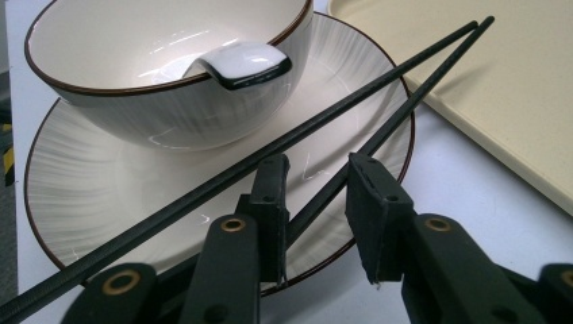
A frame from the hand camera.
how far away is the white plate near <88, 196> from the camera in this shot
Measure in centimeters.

14.2 centimeters

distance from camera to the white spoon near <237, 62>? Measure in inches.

2.7 inches

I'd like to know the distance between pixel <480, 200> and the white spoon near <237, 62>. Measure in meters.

0.130 meters

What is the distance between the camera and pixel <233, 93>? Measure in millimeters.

98 millimeters

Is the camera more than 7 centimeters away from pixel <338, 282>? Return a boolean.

True

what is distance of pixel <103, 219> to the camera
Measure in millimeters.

136 millimeters

